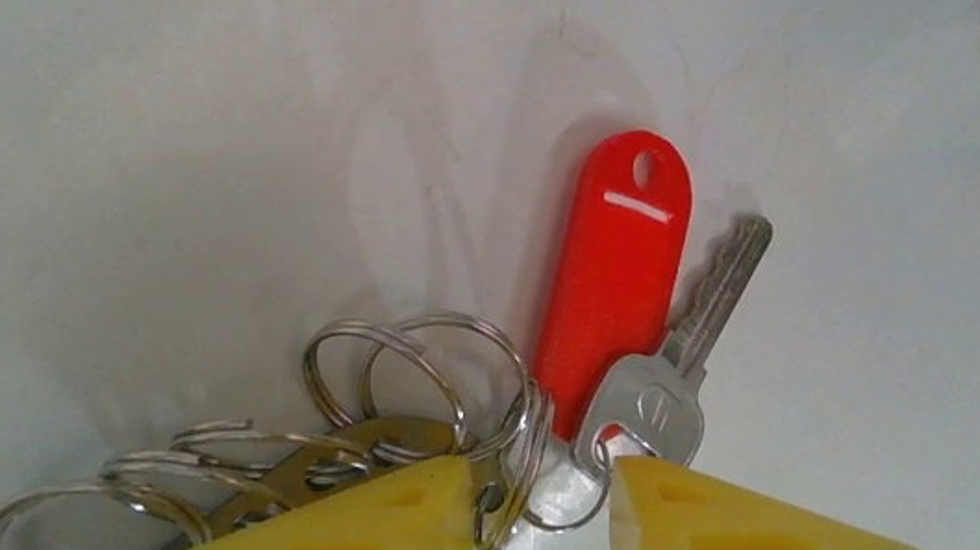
Relative to the camera, the red tag sits at a depth of 11.0 cm.
The distance from the camera to the metal key seen at (647,397) is 11.4 cm.
The physical length of the red tag comes to roughly 4.5 cm.
